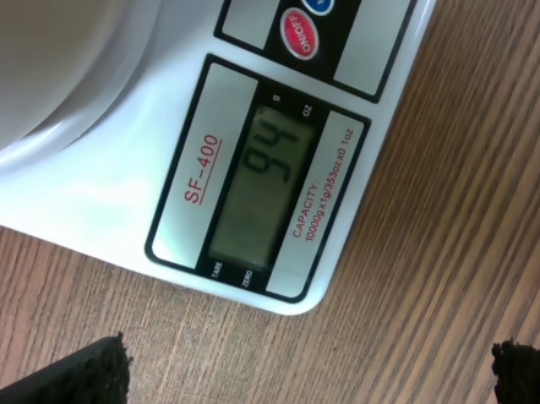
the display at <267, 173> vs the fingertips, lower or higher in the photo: higher
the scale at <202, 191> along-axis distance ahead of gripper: 1.9 inches
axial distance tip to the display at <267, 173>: 2.1 inches
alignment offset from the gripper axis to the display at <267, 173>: 0.7 inches to the left, 1.2 inches up
